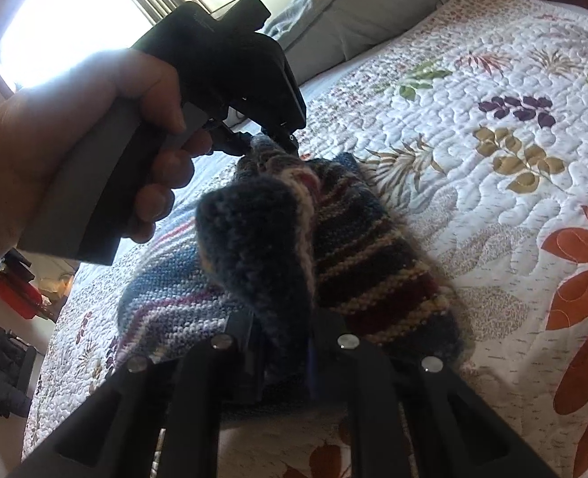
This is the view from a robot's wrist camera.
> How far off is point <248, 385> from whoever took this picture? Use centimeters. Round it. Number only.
7
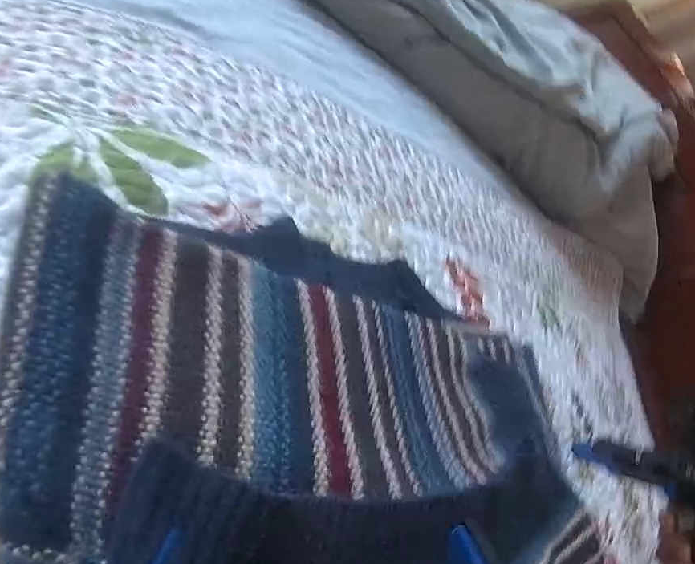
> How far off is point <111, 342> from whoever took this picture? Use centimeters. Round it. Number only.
18
